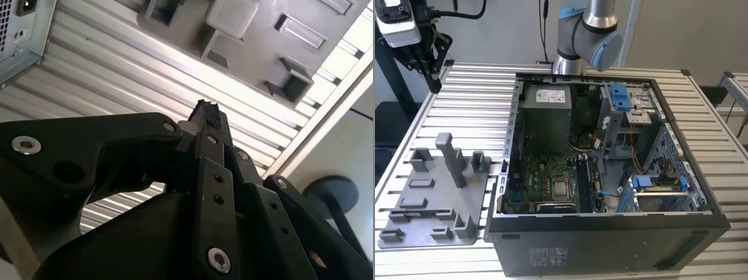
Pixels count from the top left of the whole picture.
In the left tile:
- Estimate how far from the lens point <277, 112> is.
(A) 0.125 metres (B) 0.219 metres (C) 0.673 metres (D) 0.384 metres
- (D) 0.384 metres
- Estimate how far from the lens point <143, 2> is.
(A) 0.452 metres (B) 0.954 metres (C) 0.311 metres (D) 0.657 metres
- (C) 0.311 metres
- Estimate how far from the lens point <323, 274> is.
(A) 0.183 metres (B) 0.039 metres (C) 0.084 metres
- (C) 0.084 metres
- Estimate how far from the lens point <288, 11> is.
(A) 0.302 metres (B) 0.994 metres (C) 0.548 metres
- (A) 0.302 metres
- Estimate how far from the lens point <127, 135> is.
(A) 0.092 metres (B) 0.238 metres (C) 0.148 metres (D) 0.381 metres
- (A) 0.092 metres
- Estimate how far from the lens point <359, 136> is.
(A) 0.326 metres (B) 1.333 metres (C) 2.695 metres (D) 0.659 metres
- (B) 1.333 metres
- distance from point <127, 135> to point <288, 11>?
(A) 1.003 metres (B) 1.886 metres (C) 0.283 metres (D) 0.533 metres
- (C) 0.283 metres
